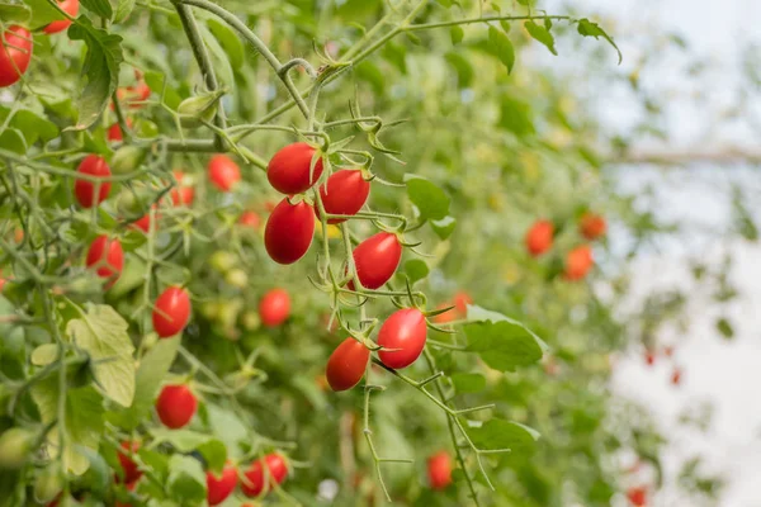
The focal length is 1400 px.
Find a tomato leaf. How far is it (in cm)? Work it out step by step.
Location: (97, 70)
Edges: (91, 124), (98, 29)
Apparent size = √((98 - 91)² + (124 - 29)²) = 95 px
Actual size ≈ 5.3 cm
Distance = focal length · actual size / apparent size = 1400 · 5.3 / 95 = 78.1 cm
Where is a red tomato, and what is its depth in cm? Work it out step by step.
Location: (289, 231)
Edges: (279, 263), (302, 200)
Apparent size = √((302 - 279)² + (263 - 200)²) = 67 px
Actual size ≈ 3.4 cm
Distance = focal length · actual size / apparent size = 1400 · 3.4 / 67 = 71.0 cm
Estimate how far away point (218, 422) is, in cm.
107.1
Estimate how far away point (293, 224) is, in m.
0.707
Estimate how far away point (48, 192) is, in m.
0.888
